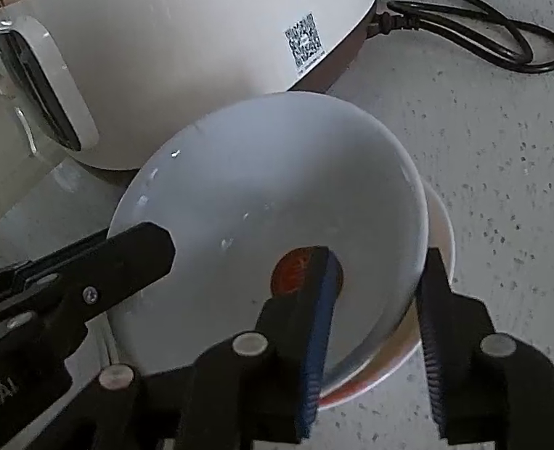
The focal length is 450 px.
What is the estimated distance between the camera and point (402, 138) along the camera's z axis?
24.7 cm

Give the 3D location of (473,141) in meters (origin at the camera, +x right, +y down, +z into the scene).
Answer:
(0.108, -0.045, 0.228)

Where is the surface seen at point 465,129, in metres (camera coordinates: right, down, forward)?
(0.107, -0.054, 0.236)

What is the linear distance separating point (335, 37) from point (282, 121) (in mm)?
129

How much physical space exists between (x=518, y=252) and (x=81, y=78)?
0.222 m

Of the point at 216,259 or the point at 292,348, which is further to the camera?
the point at 216,259

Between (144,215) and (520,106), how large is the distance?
0.217 metres

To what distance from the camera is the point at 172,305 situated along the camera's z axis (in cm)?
15.6

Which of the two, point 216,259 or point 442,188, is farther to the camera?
point 442,188

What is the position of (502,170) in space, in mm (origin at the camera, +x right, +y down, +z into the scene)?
(116, -26, 210)

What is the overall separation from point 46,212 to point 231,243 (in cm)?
22.3

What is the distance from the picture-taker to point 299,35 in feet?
0.763

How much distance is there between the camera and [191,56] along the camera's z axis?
8.10 inches

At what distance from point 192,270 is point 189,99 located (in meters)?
0.098

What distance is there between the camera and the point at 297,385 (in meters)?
0.076

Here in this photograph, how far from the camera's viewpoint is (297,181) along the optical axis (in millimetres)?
160

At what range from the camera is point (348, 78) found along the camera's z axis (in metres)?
0.302

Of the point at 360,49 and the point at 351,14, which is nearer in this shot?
the point at 351,14

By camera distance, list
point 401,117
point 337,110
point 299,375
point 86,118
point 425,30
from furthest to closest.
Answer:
point 425,30 → point 401,117 → point 86,118 → point 337,110 → point 299,375

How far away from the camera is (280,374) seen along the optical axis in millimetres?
79

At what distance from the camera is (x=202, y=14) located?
19.5 cm

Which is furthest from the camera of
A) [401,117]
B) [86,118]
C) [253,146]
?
[401,117]

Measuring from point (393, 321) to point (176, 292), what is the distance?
0.277 ft
